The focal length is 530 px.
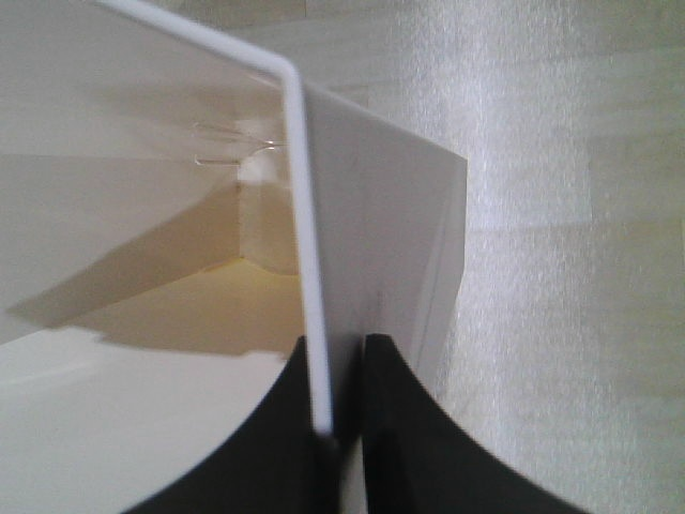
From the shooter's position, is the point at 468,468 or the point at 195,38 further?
the point at 195,38

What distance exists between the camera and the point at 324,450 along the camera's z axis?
73 mm

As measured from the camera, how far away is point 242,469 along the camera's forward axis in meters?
0.07

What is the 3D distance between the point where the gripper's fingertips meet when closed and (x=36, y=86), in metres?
0.10

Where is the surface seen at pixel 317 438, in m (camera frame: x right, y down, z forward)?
(-0.004, 0.029, 0.078)

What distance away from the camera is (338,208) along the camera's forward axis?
99 mm

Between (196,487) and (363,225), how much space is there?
0.210 ft

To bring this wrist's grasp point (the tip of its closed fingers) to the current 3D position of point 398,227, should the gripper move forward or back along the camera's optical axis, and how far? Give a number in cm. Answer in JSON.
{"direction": "forward", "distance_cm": 2.3}

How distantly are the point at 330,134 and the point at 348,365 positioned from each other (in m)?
0.05

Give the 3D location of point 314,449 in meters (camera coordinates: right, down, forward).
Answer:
(-0.004, 0.030, 0.075)

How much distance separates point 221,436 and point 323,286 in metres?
0.23

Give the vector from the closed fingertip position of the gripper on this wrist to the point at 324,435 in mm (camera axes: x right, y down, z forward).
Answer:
(-3, 0, -40)

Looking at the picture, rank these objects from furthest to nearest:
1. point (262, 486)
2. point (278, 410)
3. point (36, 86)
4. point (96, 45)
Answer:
1. point (36, 86)
2. point (96, 45)
3. point (278, 410)
4. point (262, 486)

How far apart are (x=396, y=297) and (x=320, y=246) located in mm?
60

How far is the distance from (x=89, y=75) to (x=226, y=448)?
0.314ft

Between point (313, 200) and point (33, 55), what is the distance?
72mm

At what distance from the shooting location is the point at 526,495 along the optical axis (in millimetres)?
61

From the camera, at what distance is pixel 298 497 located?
0.06 metres

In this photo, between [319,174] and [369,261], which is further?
[369,261]

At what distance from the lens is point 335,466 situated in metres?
0.08

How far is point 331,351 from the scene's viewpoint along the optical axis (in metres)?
0.10

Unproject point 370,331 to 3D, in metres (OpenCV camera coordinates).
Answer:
(0.006, 0.022, 0.126)

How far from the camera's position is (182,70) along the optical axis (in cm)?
11.1

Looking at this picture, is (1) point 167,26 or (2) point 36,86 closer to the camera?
(1) point 167,26

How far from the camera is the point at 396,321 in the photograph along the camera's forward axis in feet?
0.49

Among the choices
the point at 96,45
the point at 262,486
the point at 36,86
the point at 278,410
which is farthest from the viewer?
the point at 36,86
